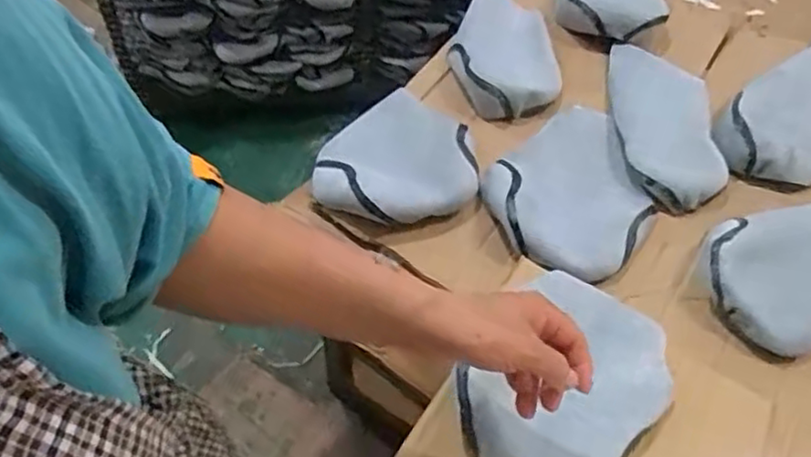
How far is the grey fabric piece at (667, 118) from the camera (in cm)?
93.6
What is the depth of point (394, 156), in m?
0.85
